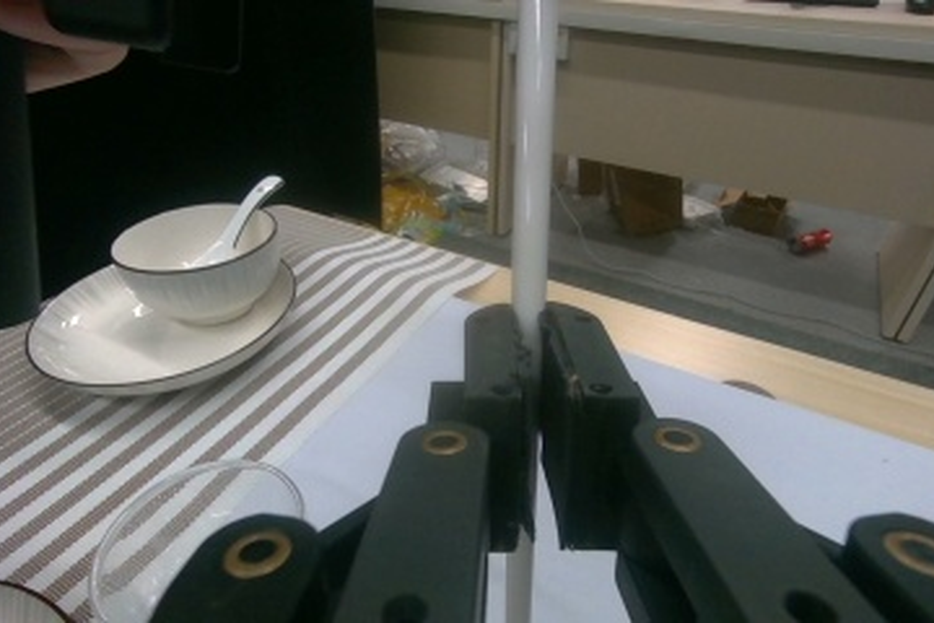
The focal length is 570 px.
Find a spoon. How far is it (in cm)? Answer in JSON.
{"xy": [255, 201], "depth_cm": 45.3}
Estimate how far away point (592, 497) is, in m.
0.082
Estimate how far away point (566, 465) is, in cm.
8.2
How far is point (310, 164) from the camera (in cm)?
140.4
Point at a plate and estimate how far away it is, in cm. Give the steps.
Pixel: (112, 349)
Edge pixels: (29, 331), (275, 327)
Size in pixels = √((275 - 29)² + (331 - 327)²) = 246 px
Physical size ≈ 16.6 cm
Distance from the camera = focal length · physical size / size in pixels = 570 · 16.6 / 246 = 38.5 cm
